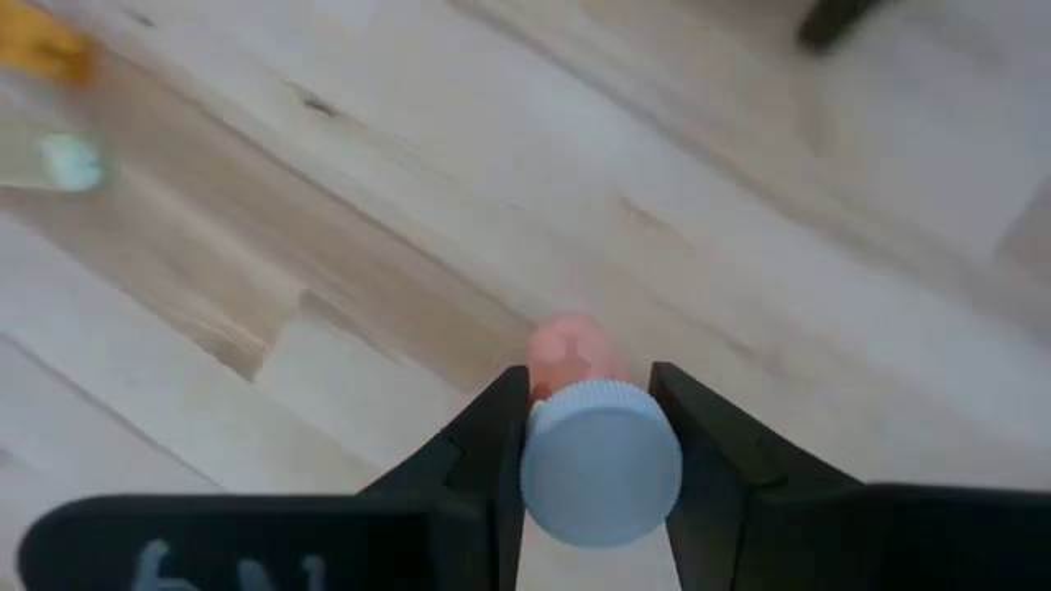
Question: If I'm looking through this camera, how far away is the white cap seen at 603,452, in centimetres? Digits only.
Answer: 8.0

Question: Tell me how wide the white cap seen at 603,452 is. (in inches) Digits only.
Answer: 1.0

